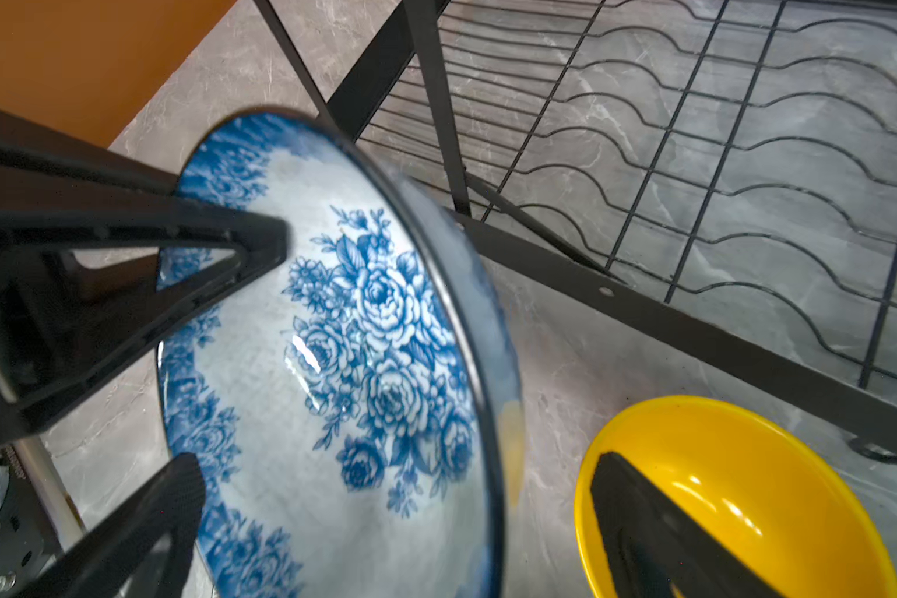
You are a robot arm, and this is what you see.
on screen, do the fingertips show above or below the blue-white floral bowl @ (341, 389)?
In the image, the fingertips are below the blue-white floral bowl @ (341, 389).
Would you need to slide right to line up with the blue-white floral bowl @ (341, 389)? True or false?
False.
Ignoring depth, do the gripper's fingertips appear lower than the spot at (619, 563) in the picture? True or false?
False.
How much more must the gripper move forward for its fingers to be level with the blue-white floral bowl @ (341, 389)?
The blue-white floral bowl @ (341, 389): 1.5 in.
